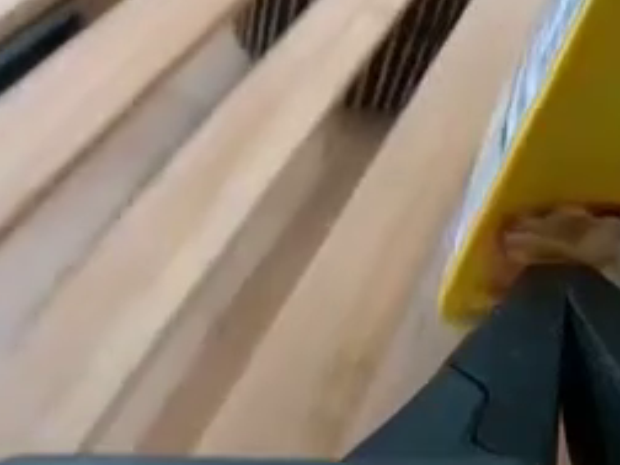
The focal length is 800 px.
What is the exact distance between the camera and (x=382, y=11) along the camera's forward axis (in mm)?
168

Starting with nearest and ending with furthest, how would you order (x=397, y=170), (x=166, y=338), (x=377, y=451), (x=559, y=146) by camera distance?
(x=377, y=451) → (x=559, y=146) → (x=166, y=338) → (x=397, y=170)

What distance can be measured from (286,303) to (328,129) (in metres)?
0.040

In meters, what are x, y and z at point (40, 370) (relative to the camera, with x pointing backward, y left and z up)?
(-0.111, 0.032, -0.017)

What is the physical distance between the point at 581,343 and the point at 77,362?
65 millimetres

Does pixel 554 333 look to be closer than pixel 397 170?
Yes

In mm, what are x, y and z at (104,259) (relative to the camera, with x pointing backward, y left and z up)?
(-121, 28, -3)

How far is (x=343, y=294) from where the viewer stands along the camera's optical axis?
12.4cm

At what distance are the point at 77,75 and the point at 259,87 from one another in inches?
1.15

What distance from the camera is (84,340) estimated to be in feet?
0.372

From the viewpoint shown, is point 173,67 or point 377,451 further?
point 173,67

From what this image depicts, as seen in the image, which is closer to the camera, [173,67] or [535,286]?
[535,286]

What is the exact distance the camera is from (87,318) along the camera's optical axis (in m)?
0.115

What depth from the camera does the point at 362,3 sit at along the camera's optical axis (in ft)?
0.553

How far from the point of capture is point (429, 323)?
0.124m

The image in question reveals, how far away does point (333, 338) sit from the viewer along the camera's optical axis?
0.119 m

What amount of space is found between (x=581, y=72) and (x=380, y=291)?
0.052 metres

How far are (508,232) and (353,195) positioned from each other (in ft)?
0.128

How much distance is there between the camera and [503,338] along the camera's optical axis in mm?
79

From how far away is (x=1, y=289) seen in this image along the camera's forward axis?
0.118 meters

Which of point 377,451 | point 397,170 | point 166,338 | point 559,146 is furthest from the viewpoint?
point 397,170

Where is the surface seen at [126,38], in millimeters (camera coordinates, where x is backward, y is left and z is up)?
(-148, 31, 35)

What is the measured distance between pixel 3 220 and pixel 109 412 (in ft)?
0.107
